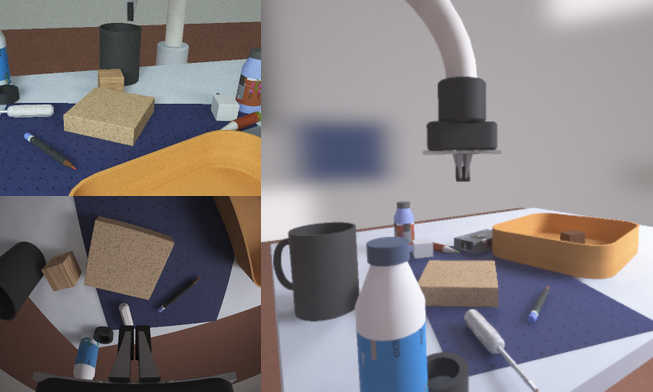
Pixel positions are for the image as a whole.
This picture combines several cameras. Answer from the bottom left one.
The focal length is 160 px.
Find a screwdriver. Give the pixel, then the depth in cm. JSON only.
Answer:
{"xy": [125, 315], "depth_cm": 32.8}

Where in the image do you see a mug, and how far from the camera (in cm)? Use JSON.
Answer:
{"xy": [11, 278], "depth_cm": 18.8}

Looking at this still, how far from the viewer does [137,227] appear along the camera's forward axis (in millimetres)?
227

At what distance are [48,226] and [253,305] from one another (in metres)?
0.48

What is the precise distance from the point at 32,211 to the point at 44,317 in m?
1.69

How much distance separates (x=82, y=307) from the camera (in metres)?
0.34

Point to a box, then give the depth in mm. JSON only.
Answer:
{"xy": [126, 257], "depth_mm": 238}

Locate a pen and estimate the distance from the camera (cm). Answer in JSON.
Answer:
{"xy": [178, 294], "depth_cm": 30.5}

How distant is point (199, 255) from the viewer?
260mm

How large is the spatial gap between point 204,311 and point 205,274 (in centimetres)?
10.3

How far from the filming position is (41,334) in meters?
1.88

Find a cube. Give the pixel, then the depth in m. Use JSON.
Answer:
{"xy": [62, 271], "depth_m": 0.237}

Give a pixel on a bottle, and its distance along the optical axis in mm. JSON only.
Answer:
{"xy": [86, 358], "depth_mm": 346}

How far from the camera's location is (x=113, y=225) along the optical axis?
20.7cm

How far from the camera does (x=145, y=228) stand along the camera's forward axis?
0.774 feet

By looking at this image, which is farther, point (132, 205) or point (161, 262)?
point (161, 262)

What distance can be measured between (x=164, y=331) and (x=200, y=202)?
0.983 ft

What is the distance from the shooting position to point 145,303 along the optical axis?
0.33 m

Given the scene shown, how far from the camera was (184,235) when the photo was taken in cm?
24.1

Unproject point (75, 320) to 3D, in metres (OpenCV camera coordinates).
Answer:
(-0.130, 0.063, 0.373)

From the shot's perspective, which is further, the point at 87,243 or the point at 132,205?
the point at 87,243

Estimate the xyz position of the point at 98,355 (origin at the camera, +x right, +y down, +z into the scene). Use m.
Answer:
(-0.440, 0.844, 2.113)
